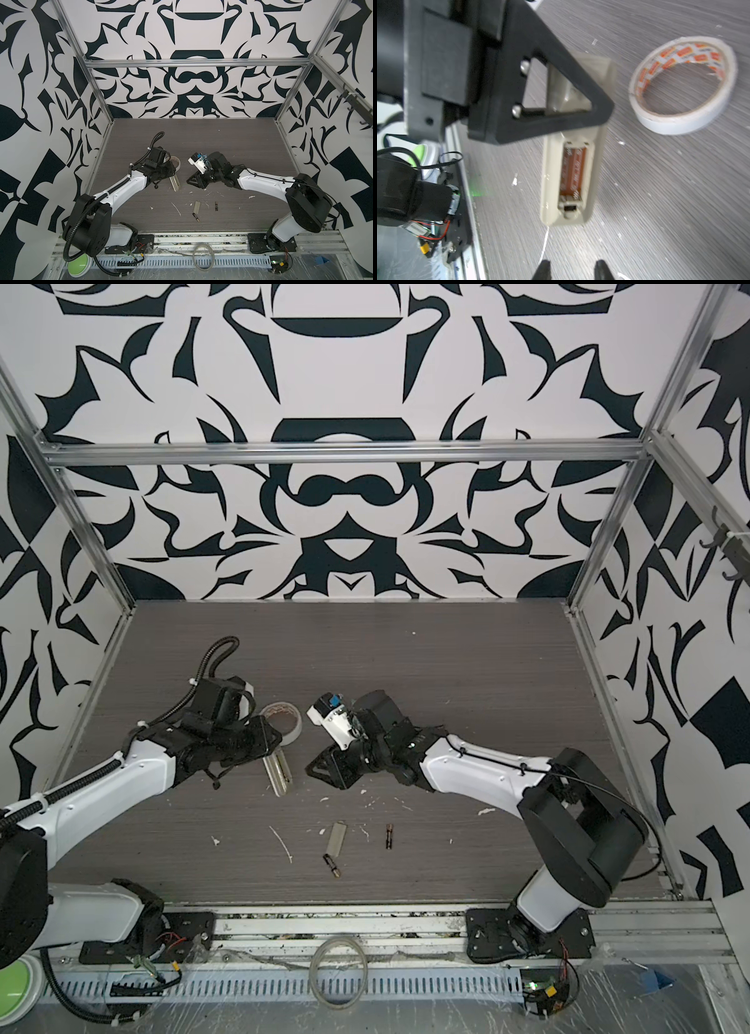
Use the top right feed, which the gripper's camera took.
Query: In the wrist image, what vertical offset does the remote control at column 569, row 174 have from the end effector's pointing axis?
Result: In the end effector frame, the vertical misalignment between the approach axis and the remote control at column 569, row 174 is 1.6cm up.
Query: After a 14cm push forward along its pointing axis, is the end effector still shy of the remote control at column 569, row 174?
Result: No
